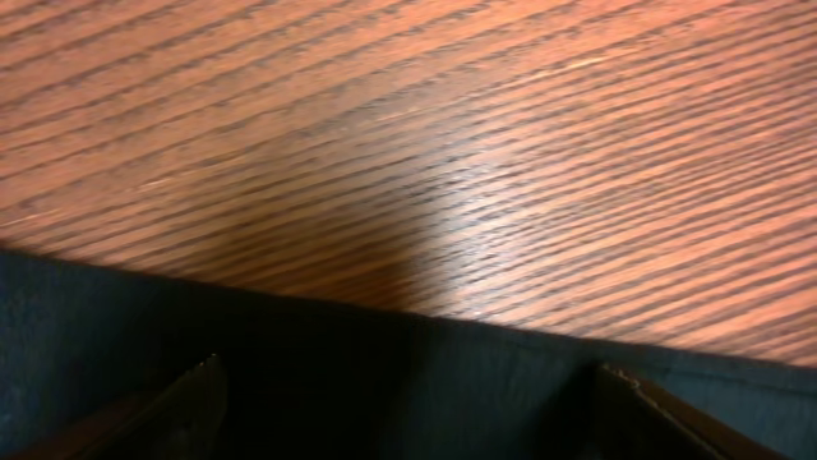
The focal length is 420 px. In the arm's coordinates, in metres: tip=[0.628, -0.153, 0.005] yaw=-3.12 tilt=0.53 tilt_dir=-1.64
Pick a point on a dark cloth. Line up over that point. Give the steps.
Dark cloth: pixel (361, 383)
Spot straight below the gripper: (404, 370)
Offset right in the picture ~ -0.011 m
Offset up in the picture ~ -0.004 m
Picture right, in the arm's axes = (cos(yaw), sin(yaw)) = (cos(-3.12), sin(-3.12)) = (-1.000, -0.022)
Picture up, in the arm's axes = (-sin(yaw), cos(yaw)) = (0.022, -1.000)
Move = offset right * picture right + offset up * picture up = -0.011 * (-1.000, -0.022) + (-0.004) * (0.022, -1.000) = (0.011, 0.004) m
Goal = tip + move = (0.628, -0.153) + (0.011, 0.004) = (0.639, -0.149) m
Distance to move = sqrt(0.011**2 + 0.004**2) = 0.012 m
Lined up before moving (within 0.02 m)? 0.012 < 0.02, so yes
